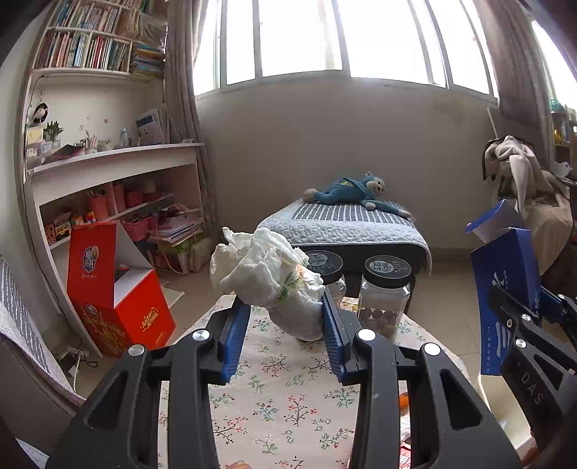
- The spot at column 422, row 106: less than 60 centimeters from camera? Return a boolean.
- false
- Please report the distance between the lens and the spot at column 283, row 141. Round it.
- about 118 centimeters
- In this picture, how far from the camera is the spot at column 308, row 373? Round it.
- about 35 centimeters
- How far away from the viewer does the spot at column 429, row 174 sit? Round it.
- about 102 centimeters
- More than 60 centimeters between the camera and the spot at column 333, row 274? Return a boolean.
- false
